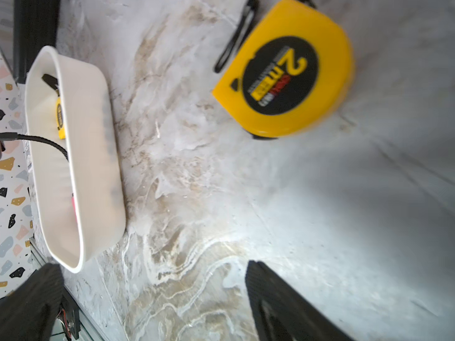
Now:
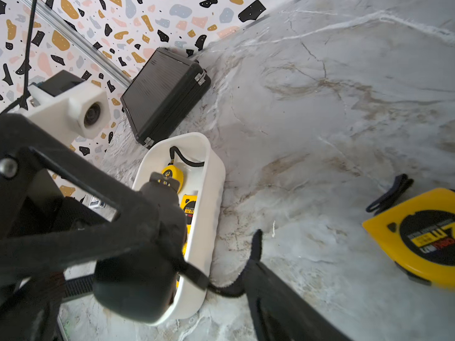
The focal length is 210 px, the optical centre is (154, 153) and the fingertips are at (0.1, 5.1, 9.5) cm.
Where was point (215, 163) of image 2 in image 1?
[83, 75]
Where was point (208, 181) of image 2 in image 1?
[70, 101]
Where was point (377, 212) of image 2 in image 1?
[225, 69]
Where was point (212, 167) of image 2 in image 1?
[74, 82]
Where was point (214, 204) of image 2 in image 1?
[97, 123]
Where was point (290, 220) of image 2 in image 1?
[168, 112]
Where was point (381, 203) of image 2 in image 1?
[229, 53]
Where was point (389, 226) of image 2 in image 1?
[233, 84]
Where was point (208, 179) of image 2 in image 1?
[70, 98]
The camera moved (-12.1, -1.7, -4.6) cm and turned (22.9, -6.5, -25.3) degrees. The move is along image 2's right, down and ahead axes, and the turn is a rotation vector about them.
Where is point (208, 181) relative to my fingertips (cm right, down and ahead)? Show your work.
Same point in image 1: (70, 101)
Lens distortion: small
With the camera's turn undone = (70, 101) rotated by (-22.9, 6.5, 25.3) degrees = (109, 160)
Shift in x = 109 - 208 = -99 px
Pixels from centre = 109 - 154 = -45 px
Depth = (focal length × move right - pixels from centre × move ahead) / shift = (210 × (-12.1) - (-45) × (-4.6)) / (-99) = (-2541 - 207) / (-99) = -2748 / (-99) = 27.8 cm
Right of the camera ≈ 7.0 cm
Down from the camera ≈ 3.5 cm
Offset = (right, down, depth) - fingertips = (7.0, 3.5, 27.8) - (0.1, 5.1, 9.5) = (6.9, -1.6, 18.3) cm
Between the fingers? no
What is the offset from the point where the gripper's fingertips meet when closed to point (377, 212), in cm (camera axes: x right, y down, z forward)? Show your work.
Same point in image 1: (225, 69)
Lens distortion: small
With the camera's turn undone = (225, 69) rotated by (-22.9, 6.5, 25.3) degrees = (260, 196)
Shift in x = 260 - 377 = -117 px
Pixels from centre = 260 - 154 = 106 px
Depth = (focal length × move right - pixels from centre × move ahead) / shift = (210 × (-12.1) - 106 × (-4.6)) / (-117) = (-2541 - (-487.6)) / (-117) = -2053.4 / (-117) = 17.6 cm
Right of the camera ≈ 18.6 cm
Down from the camera ≈ 4.6 cm
Offset = (right, down, depth) - fingertips = (18.6, 4.6, 17.6) - (0.1, 5.1, 9.5) = (18.5, -0.5, 8.1) cm
Between the fingers? no
